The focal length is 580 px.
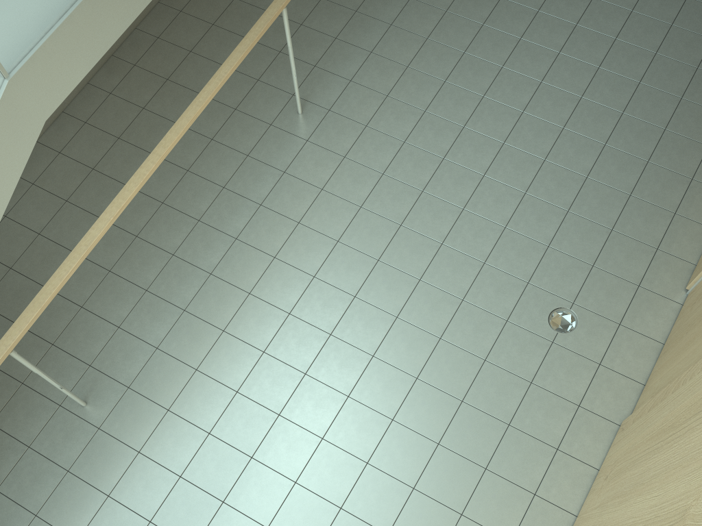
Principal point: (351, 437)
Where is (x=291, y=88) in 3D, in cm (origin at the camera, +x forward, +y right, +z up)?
(449, -46, 269)

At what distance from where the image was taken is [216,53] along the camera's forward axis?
463cm

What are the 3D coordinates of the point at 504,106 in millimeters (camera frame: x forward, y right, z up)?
(4344, 1143, 2468)

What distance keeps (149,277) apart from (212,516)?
1.77 m

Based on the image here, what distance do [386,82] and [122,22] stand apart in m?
2.27

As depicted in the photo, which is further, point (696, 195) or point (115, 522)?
point (696, 195)

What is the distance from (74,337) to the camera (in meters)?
3.94

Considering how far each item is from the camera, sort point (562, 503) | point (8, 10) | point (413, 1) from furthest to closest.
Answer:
point (413, 1)
point (562, 503)
point (8, 10)

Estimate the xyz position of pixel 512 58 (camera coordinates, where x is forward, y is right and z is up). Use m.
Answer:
(4.48, 1.24, 2.91)

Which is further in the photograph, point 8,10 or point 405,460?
point 405,460

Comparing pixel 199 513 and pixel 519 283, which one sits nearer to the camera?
pixel 199 513

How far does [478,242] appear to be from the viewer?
4.01 m

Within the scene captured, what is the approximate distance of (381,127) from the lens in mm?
4342

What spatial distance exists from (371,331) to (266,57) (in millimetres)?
2548

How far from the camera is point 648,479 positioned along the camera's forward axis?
8.31 feet

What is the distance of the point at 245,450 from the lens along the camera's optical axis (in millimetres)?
3649

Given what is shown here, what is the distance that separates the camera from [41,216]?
4.25 meters

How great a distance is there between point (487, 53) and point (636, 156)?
1414 mm

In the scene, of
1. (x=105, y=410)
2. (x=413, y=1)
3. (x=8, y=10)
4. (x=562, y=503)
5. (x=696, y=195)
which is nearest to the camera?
(x=8, y=10)

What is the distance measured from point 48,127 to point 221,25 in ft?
5.27

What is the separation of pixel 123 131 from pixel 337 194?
1762 millimetres

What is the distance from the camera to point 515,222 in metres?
4.04

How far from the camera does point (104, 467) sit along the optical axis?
366 cm
